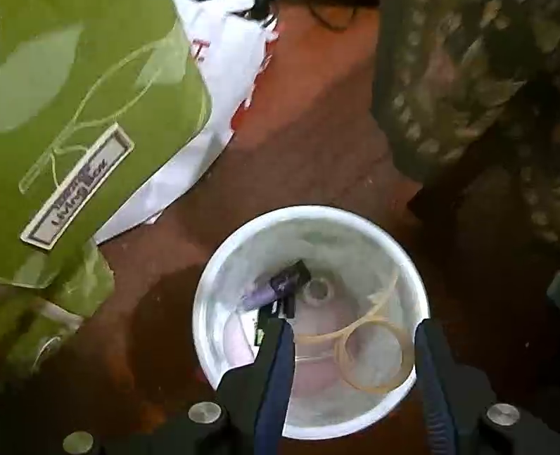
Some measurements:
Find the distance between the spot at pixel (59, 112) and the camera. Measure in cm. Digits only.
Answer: 12.7
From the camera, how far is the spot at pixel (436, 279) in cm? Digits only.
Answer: 52.6
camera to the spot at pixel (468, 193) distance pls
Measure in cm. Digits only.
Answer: 55.8
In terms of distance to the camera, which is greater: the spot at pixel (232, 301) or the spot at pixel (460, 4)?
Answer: spot at pixel (232, 301)
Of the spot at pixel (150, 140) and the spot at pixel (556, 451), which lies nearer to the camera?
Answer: spot at pixel (556, 451)
